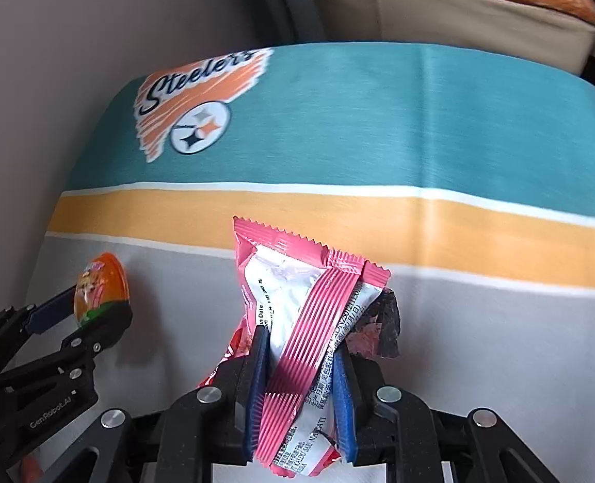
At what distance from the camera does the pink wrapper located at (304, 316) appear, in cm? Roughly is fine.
Maybe 11 centimetres.

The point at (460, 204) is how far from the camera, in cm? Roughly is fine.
18 centimetres.

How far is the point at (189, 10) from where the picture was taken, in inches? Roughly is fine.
Close to 21 inches.

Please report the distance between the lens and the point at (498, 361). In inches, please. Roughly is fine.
Estimated at 6 inches.

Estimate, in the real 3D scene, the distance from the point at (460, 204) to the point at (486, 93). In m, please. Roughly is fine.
That's roughly 0.12 metres.

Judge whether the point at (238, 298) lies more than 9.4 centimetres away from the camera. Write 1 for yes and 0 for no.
1

